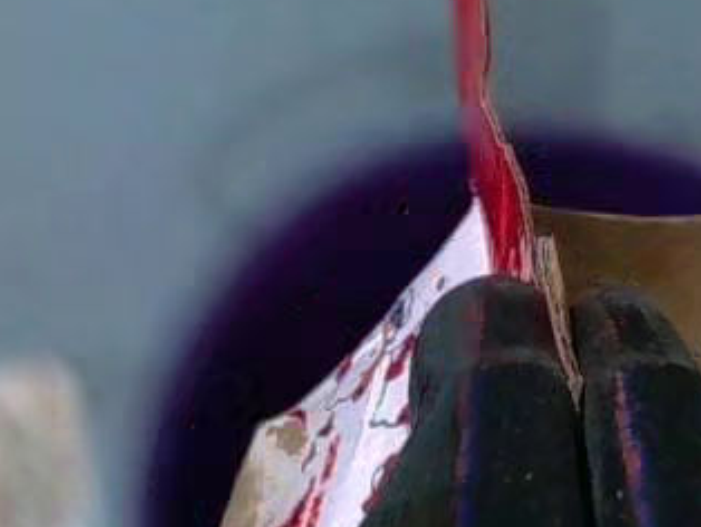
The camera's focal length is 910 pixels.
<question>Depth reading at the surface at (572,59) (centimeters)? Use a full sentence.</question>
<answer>The camera sees the surface at (572,59) at a depth of 34.6 cm.</answer>
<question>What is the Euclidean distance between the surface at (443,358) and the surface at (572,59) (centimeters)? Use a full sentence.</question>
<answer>The surface at (443,358) and the surface at (572,59) are 29.2 cm apart.</answer>
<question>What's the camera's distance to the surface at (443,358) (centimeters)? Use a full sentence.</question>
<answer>Along the camera's viewing axis, the surface at (443,358) is 7.8 cm out.</answer>
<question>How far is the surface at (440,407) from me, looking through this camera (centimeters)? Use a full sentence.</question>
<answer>Measured from the camera, the surface at (440,407) is 7.0 cm away.</answer>
